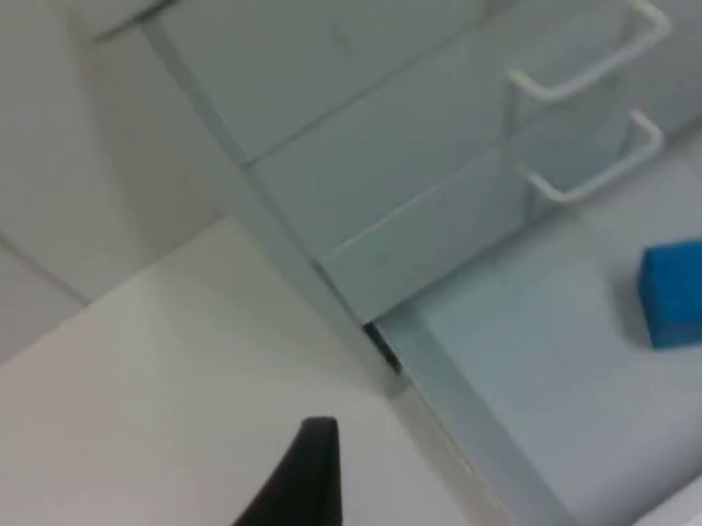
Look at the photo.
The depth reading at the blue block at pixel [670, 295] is three hundred ninety-two millimetres.
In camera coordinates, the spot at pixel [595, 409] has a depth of four hundred thirty-one millimetres.
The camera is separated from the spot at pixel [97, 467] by five hundred fifty-one millimetres.
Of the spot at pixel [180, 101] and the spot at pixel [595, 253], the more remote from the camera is the spot at pixel [595, 253].
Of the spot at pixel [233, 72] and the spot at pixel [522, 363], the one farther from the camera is the spot at pixel [522, 363].
